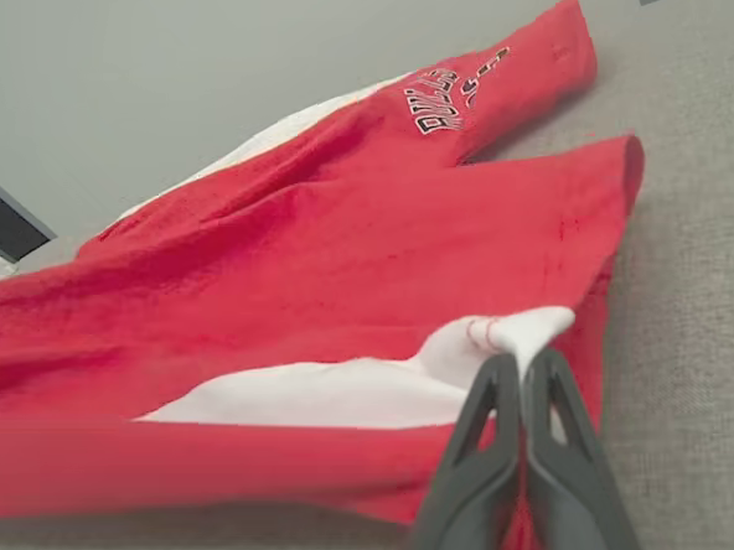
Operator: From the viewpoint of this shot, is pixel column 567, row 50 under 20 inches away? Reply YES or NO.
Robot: YES
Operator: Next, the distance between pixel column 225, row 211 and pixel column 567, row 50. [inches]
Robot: roughly 6 inches
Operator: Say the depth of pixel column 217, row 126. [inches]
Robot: roughly 34 inches
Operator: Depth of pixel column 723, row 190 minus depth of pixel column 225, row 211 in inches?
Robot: roughly -5 inches
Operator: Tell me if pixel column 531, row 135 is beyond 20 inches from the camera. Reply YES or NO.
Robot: NO
